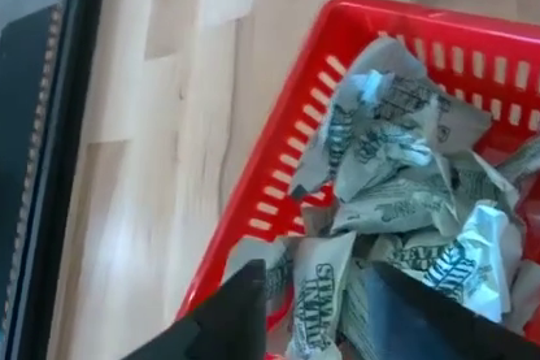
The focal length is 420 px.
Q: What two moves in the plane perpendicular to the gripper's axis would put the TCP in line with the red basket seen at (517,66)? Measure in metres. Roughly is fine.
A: To line the gripper up with the red basket seen at (517,66) in its own frame, it should move 0.06 m right and 0.05 m up.
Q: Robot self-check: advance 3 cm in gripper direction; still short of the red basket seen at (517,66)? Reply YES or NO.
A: YES
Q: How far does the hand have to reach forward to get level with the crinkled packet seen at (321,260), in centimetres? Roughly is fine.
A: Along where the gripper points, the separation between its tips and the crinkled packet seen at (321,260) is 4 cm.
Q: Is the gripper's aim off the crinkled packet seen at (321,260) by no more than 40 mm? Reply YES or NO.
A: YES
